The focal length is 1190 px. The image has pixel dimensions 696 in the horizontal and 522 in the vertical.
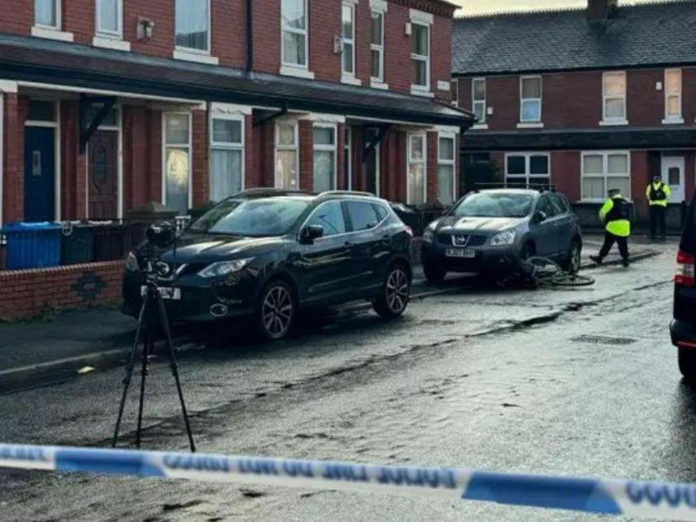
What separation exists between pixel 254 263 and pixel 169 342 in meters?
5.28

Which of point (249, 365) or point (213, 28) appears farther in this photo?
point (213, 28)

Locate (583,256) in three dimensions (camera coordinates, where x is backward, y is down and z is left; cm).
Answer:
(-2824, -11, -560)

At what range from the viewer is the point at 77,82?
17103 millimetres

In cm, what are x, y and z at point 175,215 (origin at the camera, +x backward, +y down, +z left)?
(-1858, -70, 270)

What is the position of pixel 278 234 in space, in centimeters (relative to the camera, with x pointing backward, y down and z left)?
(-1398, -31, 81)

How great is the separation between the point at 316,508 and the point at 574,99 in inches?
1689

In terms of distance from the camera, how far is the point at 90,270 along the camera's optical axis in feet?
52.3

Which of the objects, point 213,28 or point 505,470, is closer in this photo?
point 505,470

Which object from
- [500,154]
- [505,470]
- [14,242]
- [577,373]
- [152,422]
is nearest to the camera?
[505,470]

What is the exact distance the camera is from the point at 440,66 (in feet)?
101

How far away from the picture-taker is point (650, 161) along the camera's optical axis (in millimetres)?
45409

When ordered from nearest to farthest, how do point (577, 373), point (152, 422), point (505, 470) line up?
point (505, 470) → point (152, 422) → point (577, 373)

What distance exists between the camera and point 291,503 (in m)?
6.40

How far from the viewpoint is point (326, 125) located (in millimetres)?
24720

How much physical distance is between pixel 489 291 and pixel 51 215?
7.14 meters

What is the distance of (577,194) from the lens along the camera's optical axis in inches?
1841

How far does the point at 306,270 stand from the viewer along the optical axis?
1402cm

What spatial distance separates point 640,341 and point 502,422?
5.04 meters

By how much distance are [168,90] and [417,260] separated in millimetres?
7595

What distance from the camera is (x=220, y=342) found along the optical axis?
13488mm

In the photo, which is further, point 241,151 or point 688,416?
point 241,151

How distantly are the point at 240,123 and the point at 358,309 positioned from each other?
652cm
